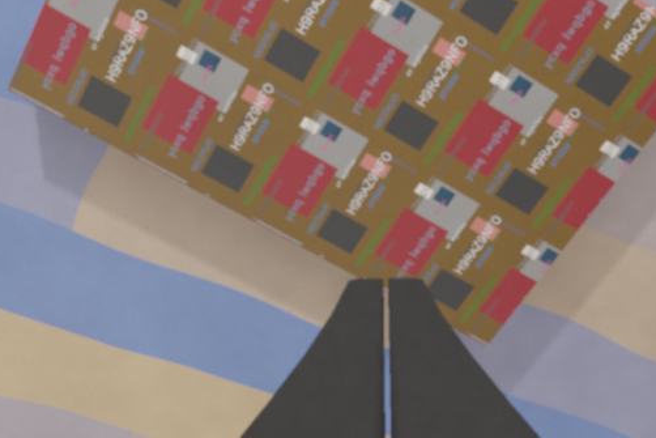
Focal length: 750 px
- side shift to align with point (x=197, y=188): 3in to the left
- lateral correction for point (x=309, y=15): Left
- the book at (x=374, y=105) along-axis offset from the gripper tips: 6in
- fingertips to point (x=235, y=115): 7in
